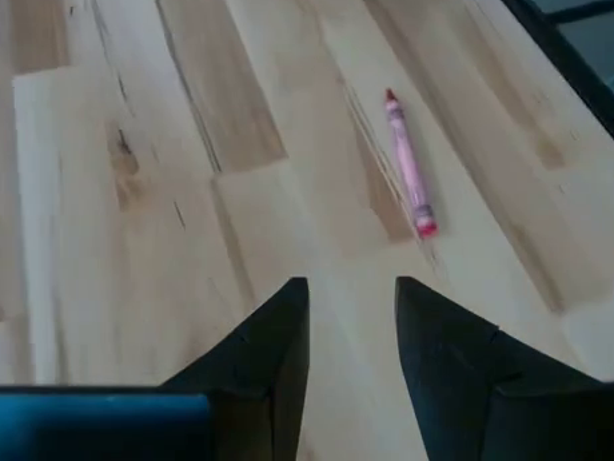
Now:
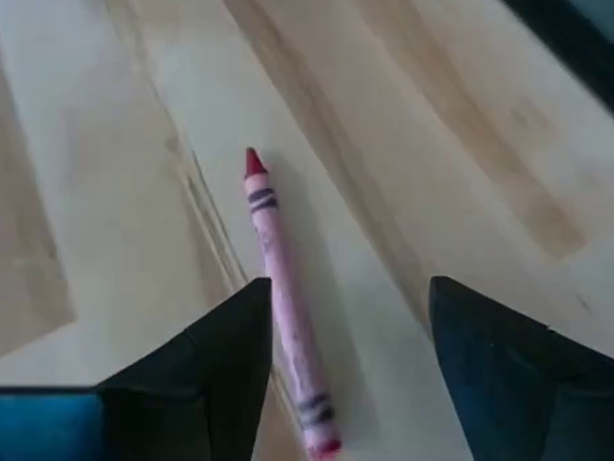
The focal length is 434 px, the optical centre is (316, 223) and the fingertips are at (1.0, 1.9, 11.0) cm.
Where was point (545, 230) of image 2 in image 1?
[543, 152]
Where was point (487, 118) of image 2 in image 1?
[518, 96]
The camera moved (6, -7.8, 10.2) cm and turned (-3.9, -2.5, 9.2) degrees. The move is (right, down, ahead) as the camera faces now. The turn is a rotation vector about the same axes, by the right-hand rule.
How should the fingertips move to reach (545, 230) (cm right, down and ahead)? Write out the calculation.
In image 1: (543, 152)
Lens distortion: small
Corrected for the turn = (543, 152) rotated by (3.9, 2.5, -9.2) degrees = (554, 81)
Parallax in y = 81 - 230 = -149 px
Pixels from centre = 81 - 223 = -142 px
Depth = (focal length * move down - pixels from centre * move ahead) / parallax = (434 * (-7.8) - (-142) * 10.2) / (-149) = (-3385.2 - (-1448.4)) / (-149) = -1936.8 / (-149) = 13.0 cm
Right of the camera = (x - centre x) * depth / focal length = (545 - 316) * 13.0 / 434 = 6.9 cm
Down from the camera = (y - centre y) * depth / focal length = (230 - 223) * 13.0 / 434 = 0.2 cm
Offset = (right, down, depth) - fingertips = (6.9, 0.2, 13.0) - (1.0, 1.9, 11.0) = (5.9, -1.7, 2.0) cm
Between the fingers? no
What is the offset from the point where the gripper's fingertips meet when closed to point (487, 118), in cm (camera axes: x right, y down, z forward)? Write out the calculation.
In image 1: (518, 96)
Lens distortion: small
Corrected for the turn = (518, 96) rotated by (3.9, 2.5, -9.2) degrees = (520, 26)
Parallax in y = 26 - 118 = -92 px
Pixels from centre = 26 - 223 = -197 px
Depth = (focal length * move down - pixels from centre * move ahead) / parallax = (434 * (-7.8) - (-197) * 10.2) / (-92) = (-3385.2 - (-2009.4)) / (-92) = -1375.8 / (-92) = 15.0 cm
Right of the camera = (x - centre x) * depth / focal length = (487 - 316) * 15.0 / 434 = 5.9 cm
Down from the camera = (y - centre y) * depth / focal length = (118 - 223) * 15.0 / 434 = -3.6 cm
Offset = (right, down, depth) - fingertips = (5.9, -3.6, 15.0) - (1.0, 1.9, 11.0) = (4.9, -5.5, 4.0) cm
Between the fingers? no
